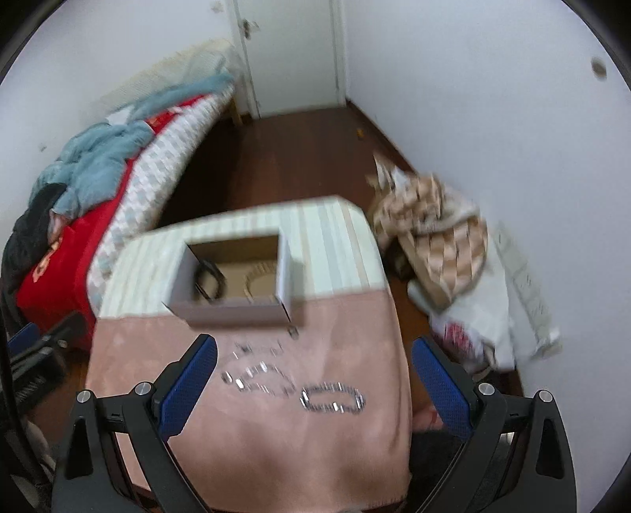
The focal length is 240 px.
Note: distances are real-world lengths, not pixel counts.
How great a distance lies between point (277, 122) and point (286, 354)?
2.095m

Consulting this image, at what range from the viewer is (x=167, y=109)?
48.83 inches

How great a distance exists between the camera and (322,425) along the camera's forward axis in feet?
0.866

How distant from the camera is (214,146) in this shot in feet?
5.595

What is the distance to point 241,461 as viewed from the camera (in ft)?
0.775

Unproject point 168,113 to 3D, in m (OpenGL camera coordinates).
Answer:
(-0.892, 0.958, -1.075)

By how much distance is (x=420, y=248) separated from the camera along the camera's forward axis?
711 millimetres

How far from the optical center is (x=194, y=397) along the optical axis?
78 mm

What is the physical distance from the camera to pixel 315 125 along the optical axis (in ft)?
5.718

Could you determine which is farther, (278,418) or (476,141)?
(476,141)

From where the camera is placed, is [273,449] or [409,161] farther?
[409,161]

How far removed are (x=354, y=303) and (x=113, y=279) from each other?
1.772 ft

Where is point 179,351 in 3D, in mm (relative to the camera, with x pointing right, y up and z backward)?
(-216, -134, -333)

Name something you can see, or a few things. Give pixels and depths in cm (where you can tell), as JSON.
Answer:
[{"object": "open box", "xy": [232, 312], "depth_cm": 31.9}, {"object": "pink cloth", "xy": [276, 445], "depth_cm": 25.1}, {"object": "silver bracelet", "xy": [333, 398]}]

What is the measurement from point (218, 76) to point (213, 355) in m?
2.036

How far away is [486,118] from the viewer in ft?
1.679

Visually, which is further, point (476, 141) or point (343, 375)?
point (476, 141)

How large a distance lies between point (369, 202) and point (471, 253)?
2.077 feet
